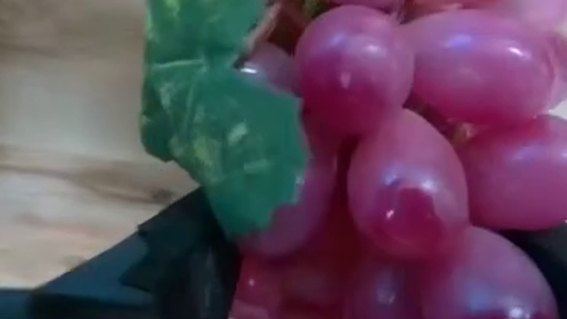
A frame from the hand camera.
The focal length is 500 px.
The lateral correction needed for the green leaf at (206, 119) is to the left.
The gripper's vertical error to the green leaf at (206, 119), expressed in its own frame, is 3.0 centimeters up.
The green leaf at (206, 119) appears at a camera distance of 7.0 centimeters.
